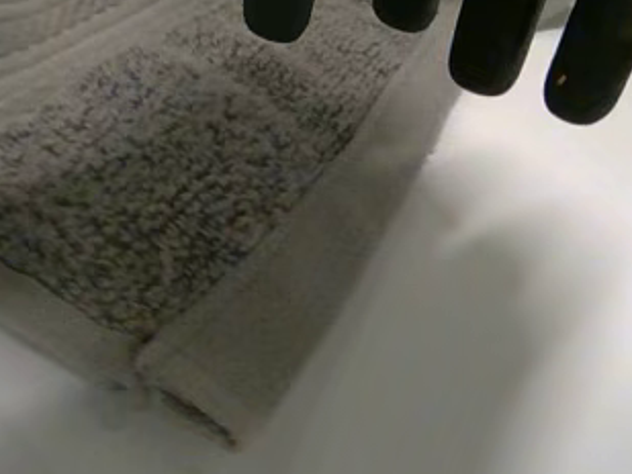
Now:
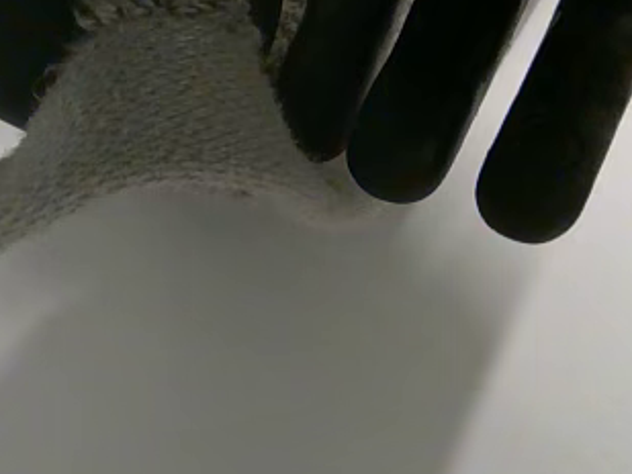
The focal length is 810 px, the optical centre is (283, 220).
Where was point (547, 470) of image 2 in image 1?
out of view
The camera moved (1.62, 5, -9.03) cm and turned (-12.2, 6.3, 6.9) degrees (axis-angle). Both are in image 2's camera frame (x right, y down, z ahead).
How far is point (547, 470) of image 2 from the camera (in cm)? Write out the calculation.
Same point in image 1: out of view, so can't triangulate
Depth ≈ 16.2 cm
